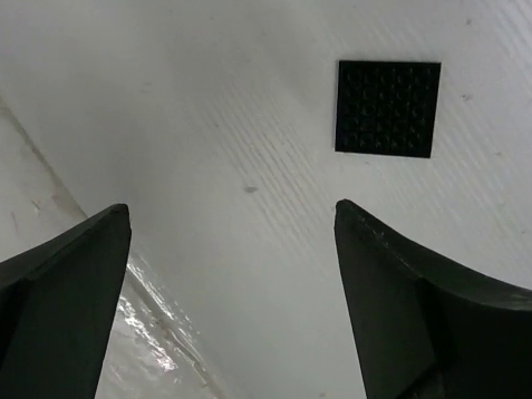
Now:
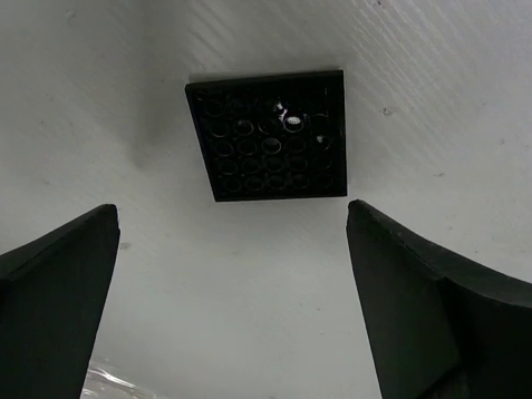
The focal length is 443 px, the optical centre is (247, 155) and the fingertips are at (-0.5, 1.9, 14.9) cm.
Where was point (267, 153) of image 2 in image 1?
[380, 116]
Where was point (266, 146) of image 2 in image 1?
[380, 111]
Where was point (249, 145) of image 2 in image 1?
[369, 109]
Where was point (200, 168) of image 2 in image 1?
[330, 124]
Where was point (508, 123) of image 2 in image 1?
out of view
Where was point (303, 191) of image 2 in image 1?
[397, 151]
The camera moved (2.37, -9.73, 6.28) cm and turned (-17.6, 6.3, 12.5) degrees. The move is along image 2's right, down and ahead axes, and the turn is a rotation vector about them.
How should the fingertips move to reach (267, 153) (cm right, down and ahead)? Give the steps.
Same point in image 1: (380, 116)
Lens distortion: small
Corrected for the turn = (380, 116) rotated by (17.6, -6.3, -12.5) degrees = (310, -51)
Shift in y = -51 - 153 = -204 px
Pixels from centre = -51 - 155 = -206 px
Depth = (focal length * move down - pixels from centre * move ahead) / shift = (443 * (-9.73) - (-206) * 6.28) / (-204) = (-4310.39 - (-1293.68)) / (-204) = -3016.71 / (-204) = 14.8 cm
Right of the camera = (x - centre x) * depth / focal length = (267 - 247) * 14.8 / 443 = 0.7 cm
Down from the camera = (y - centre y) * depth / focal length = (153 - 155) * 14.8 / 443 = -0.1 cm
Offset = (right, down, depth) - fingertips = (0.7, -0.1, 14.8) - (-0.5, 1.9, 14.9) = (1.2, -2.0, -0.1) cm
Between the fingers? maybe
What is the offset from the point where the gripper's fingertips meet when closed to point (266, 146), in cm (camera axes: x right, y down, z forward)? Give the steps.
Same point in image 1: (380, 111)
Lens distortion: small
Corrected for the turn = (380, 111) rotated by (17.6, -6.3, -12.5) degrees = (309, -57)
Shift in y = -57 - 146 = -203 px
Pixels from centre = -57 - 155 = -212 px
Depth = (focal length * move down - pixels from centre * move ahead) / shift = (443 * (-9.73) - (-212) * 6.28) / (-203) = (-4310.39 - (-1331.36)) / (-203) = -2979.03 / (-203) = 14.7 cm
Right of the camera = (x - centre x) * depth / focal length = (266 - 247) * 14.7 / 443 = 0.6 cm
Down from the camera = (y - centre y) * depth / focal length = (146 - 155) * 14.7 / 443 = -0.3 cm
Offset = (right, down, depth) - fingertips = (0.6, -0.3, 14.7) - (-0.5, 1.9, 14.9) = (1.1, -2.2, -0.2) cm
Between the fingers? no
